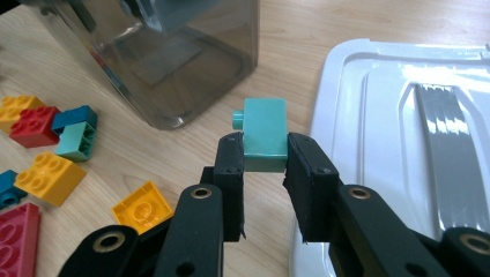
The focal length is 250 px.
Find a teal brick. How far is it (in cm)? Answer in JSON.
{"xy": [260, 119], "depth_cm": 11.4}
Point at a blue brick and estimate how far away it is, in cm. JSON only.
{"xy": [80, 114], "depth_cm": 22.4}
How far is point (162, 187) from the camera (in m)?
0.187
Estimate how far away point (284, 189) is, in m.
0.173
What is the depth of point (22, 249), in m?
0.160
